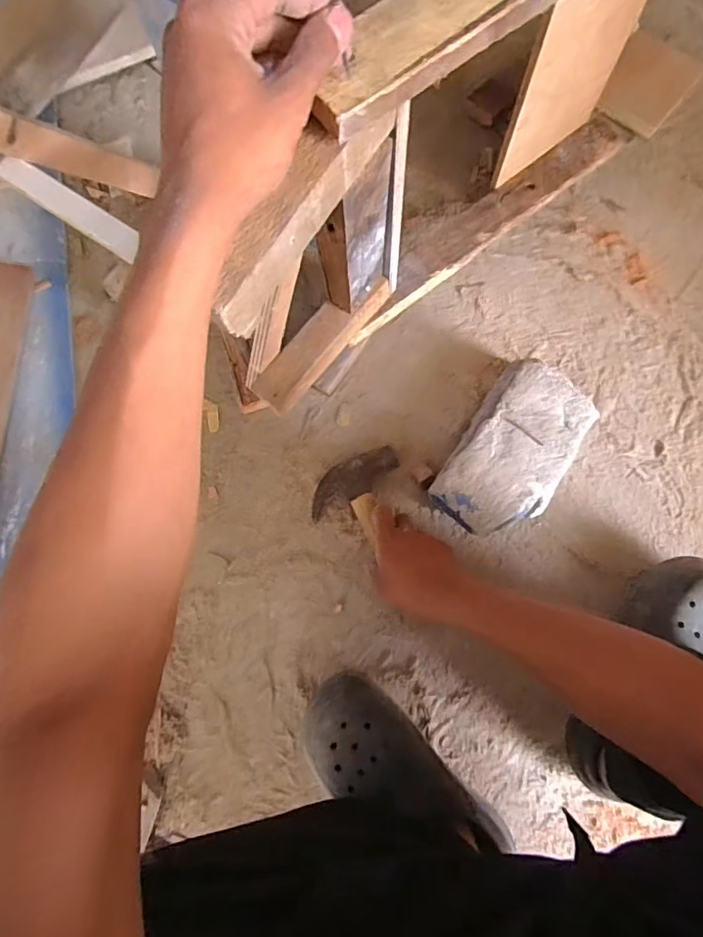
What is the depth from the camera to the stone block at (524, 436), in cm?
59.1
